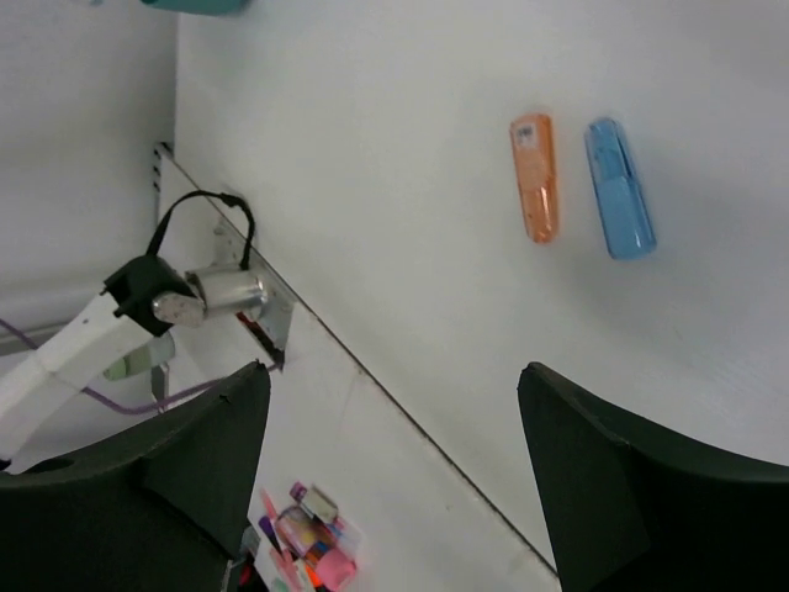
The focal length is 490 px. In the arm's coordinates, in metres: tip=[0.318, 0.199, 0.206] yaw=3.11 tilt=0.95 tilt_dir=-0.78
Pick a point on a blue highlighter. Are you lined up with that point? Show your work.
Blue highlighter: pixel (629, 231)
Going straight down, the gripper lands at: (648, 270)
Gap right in the picture ~ -0.010 m
Gap up in the picture ~ 0.025 m
Picture right, in the arm's axes = (cos(yaw), sin(yaw)) = (cos(3.11), sin(3.11)) = (-1.000, 0.032)
Picture up, in the arm's axes = (-sin(yaw), cos(yaw)) = (-0.032, -1.000)
Move = gap right * picture right + gap up * picture up = -0.010 * (-1.000, 0.032) + 0.025 * (-0.032, -1.000) = (0.009, -0.025) m
New position = tip + move = (0.318, 0.199) + (0.009, -0.025) = (0.327, 0.174) m
Distance to move = sqrt(0.009**2 + (-0.025)**2) = 0.027 m
Lined up (within 0.02 m)? 0.027 >= 0.02, so no
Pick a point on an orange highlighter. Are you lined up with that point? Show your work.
Orange highlighter: pixel (530, 130)
Going straight down, the gripper lands at: (648, 270)
Gap right in the picture ~ -0.079 m
Gap up in the picture ~ 0.085 m
Picture right, in the arm's axes = (cos(yaw), sin(yaw)) = (cos(3.11), sin(3.11)) = (-1.000, 0.032)
Picture up, in the arm's axes = (-sin(yaw), cos(yaw)) = (-0.032, -1.000)
Move = gap right * picture right + gap up * picture up = -0.079 * (-1.000, 0.032) + 0.085 * (-0.032, -1.000) = (0.076, -0.088) m
New position = tip + move = (0.318, 0.199) + (0.076, -0.088) = (0.394, 0.111) m
Distance to move = sqrt(0.076**2 + (-0.088)**2) = 0.116 m
Lined up (within 0.02 m)? 0.116 >= 0.02, so no
